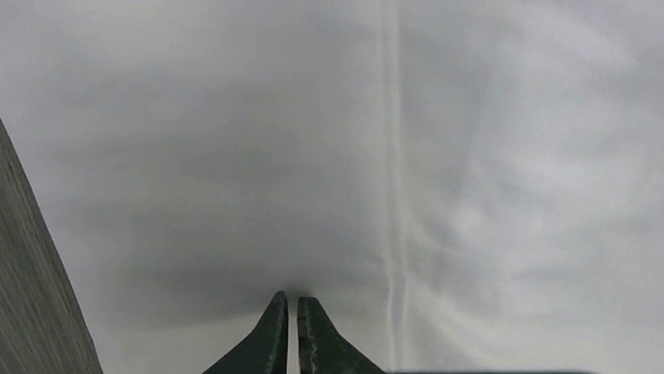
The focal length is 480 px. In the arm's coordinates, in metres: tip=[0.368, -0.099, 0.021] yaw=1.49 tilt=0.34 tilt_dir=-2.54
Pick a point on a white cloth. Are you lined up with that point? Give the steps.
White cloth: at (441, 141)
Where the gripper would land: (300, 291)
Error right in the picture ≈ 0.036 m
Error up in the picture ≈ 0.055 m
Picture right, in the arm's axes = (cos(yaw), sin(yaw)) = (cos(1.49), sin(1.49)) = (0.081, 0.997)
Picture up, in the arm's axes = (-sin(yaw), cos(yaw)) = (-0.997, 0.081)
Move = error right · picture right + error up · picture up = 0.036 · (0.081, 0.997) + 0.055 · (-0.997, 0.081) = (-0.052, 0.040) m
Goal = tip + move = (0.368, -0.099) + (-0.052, 0.040) = (0.316, -0.059) m
Length of the move = √((-0.052)² + 0.040²) = 0.066 m
Lined up (within 0.02 m)? 0.066 ≥ 0.02, so no
